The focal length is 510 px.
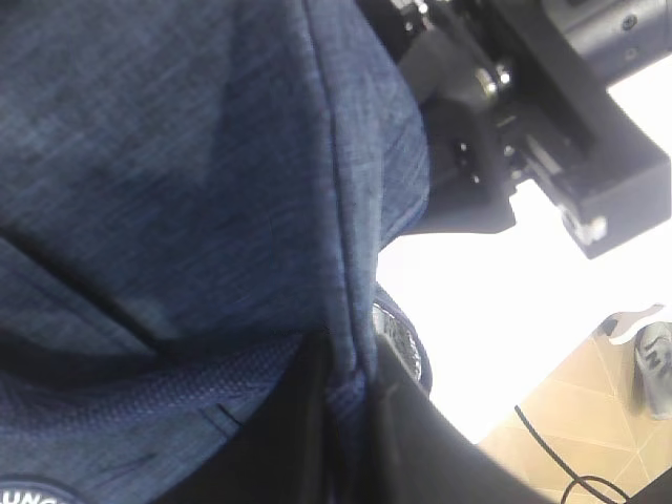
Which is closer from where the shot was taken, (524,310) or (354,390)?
(354,390)

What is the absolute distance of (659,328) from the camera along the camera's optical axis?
1738 millimetres

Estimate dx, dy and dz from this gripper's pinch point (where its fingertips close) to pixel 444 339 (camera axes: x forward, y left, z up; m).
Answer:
(0.236, -0.072, -0.037)

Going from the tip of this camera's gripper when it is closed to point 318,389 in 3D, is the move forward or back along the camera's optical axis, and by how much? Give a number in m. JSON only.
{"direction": "back", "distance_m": 0.027}

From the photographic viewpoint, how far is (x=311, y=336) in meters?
0.12

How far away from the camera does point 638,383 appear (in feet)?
5.64

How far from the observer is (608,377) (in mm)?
1662

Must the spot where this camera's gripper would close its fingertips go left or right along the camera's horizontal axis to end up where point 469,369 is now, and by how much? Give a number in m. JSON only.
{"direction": "right", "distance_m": 0.092}

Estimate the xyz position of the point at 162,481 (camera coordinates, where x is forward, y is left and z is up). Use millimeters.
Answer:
(133, 44, -63)

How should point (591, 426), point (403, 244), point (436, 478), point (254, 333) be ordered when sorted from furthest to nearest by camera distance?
point (591, 426) > point (403, 244) > point (254, 333) > point (436, 478)

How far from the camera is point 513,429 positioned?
4.851 feet

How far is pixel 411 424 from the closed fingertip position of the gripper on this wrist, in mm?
40

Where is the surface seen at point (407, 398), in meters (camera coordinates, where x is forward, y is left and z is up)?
(0.089, -0.012, -0.028)

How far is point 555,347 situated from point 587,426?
1.44m

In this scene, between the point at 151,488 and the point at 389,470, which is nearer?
the point at 389,470

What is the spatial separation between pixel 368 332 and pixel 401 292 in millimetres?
245

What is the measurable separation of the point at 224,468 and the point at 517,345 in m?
0.35

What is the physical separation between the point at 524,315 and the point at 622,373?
1.57 metres

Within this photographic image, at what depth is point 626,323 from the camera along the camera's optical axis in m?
1.66

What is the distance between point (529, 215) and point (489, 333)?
97 millimetres

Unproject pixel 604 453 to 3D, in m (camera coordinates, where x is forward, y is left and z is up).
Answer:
(1.631, -0.839, -0.683)

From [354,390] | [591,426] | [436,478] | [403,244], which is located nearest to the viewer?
[436,478]

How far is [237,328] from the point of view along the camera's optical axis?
0.12m

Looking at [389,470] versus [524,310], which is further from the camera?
[524,310]

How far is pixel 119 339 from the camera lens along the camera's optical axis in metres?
0.12

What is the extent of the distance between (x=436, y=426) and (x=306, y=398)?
0.02 metres

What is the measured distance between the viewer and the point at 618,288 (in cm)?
44.1
